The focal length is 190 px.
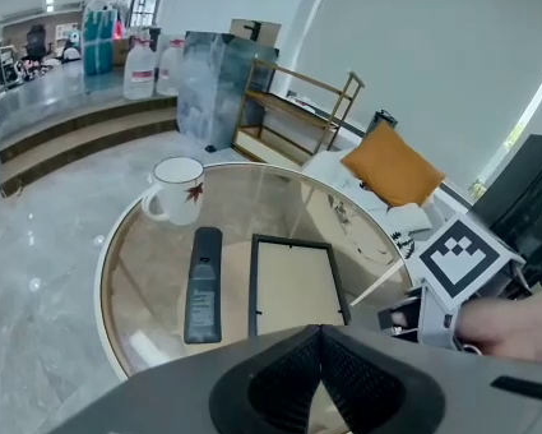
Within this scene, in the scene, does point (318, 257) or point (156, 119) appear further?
point (156, 119)

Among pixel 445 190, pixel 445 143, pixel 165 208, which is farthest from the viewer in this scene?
pixel 445 190

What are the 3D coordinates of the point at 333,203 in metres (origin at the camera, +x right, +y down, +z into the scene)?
(0.185, -0.042, 0.556)

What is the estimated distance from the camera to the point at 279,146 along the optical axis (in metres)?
1.592

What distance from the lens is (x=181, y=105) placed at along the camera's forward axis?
1.434m

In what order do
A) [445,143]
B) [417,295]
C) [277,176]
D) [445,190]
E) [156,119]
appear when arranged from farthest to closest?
[156,119] → [445,190] → [445,143] → [277,176] → [417,295]

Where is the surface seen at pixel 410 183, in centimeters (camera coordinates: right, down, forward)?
(78.7, -21.2, 92.1)

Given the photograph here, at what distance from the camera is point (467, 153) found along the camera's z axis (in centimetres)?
89.6

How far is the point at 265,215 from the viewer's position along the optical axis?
0.605 meters

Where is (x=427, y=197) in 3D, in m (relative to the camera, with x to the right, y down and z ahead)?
(0.911, -0.135, 0.899)

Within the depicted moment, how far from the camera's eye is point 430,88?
2.958ft

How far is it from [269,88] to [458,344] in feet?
5.834

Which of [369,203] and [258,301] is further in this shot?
[369,203]

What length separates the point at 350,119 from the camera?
1.379m

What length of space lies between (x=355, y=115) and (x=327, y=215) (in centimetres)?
120.5

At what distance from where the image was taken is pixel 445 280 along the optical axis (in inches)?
4.26

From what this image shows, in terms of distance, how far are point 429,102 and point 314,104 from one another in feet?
3.112

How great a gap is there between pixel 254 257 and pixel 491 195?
1.185m

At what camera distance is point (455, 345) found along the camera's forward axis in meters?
0.084

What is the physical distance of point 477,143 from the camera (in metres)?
0.820

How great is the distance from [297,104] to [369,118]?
24.63 inches

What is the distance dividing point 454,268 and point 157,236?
1.401 ft

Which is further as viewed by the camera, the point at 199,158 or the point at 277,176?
the point at 199,158
